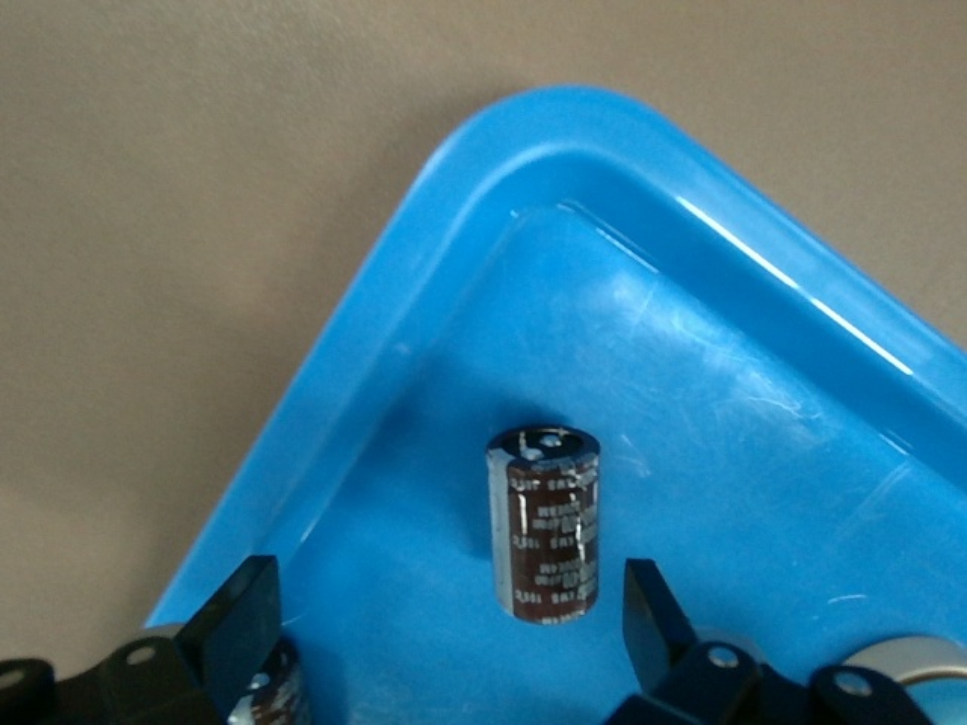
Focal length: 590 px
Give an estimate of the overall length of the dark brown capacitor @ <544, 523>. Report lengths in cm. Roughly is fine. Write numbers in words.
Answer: five centimetres
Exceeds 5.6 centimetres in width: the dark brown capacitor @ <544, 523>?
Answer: no
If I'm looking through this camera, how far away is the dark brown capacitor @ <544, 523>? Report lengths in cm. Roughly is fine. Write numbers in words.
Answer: fourteen centimetres
